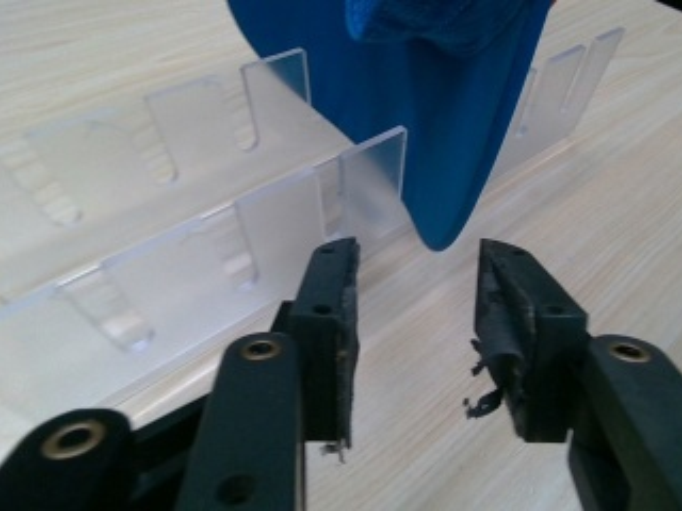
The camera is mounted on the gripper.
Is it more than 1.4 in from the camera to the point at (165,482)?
yes

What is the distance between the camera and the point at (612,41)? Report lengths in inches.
8.7

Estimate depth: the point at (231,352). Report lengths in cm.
7.4

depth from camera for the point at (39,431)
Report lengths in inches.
2.4

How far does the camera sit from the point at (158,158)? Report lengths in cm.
19.9

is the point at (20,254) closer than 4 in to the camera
no

